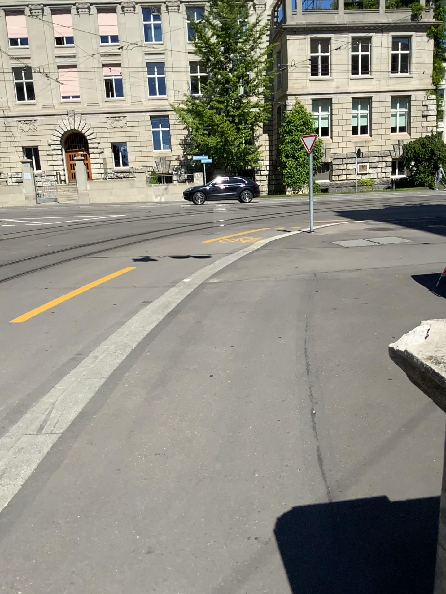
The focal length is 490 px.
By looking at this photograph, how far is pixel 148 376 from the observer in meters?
3.69

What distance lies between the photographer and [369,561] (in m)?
1.81

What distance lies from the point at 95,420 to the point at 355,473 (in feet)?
5.27

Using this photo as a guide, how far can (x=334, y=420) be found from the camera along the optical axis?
2.84 metres

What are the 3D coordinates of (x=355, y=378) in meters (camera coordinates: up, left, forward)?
(-0.57, -0.90, 3.39)

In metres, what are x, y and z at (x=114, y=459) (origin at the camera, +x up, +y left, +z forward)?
(-0.87, 0.58, 2.60)

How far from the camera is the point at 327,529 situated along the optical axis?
1979 mm

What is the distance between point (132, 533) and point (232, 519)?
41 cm

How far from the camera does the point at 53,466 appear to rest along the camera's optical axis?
2.60 meters

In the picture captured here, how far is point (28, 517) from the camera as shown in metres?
2.19

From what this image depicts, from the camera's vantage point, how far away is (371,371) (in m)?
3.48

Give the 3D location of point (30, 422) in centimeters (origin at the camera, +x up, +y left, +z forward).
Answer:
(-79, 120, 308)

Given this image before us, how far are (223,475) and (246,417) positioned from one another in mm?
597

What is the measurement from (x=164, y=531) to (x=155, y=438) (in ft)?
2.60

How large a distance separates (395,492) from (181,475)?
38.7 inches

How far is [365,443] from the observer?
2.58 meters

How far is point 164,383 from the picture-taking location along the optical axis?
3541mm
